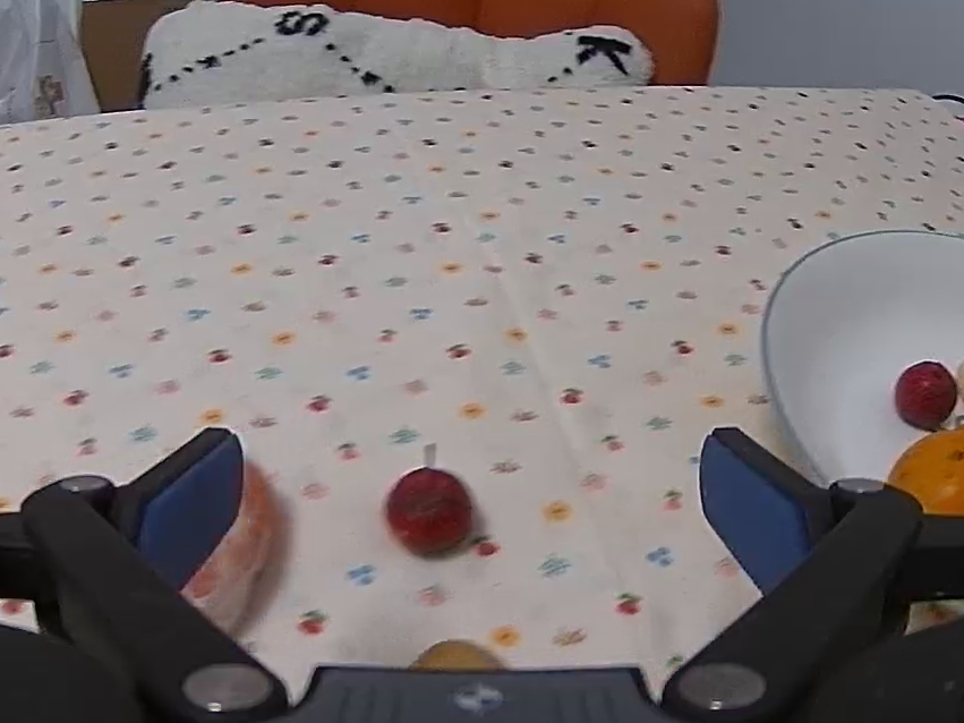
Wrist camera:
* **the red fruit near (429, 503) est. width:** 24 millimeters.
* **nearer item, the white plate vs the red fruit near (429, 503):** The red fruit.
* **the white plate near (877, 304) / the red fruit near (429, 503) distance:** 202 millimeters.
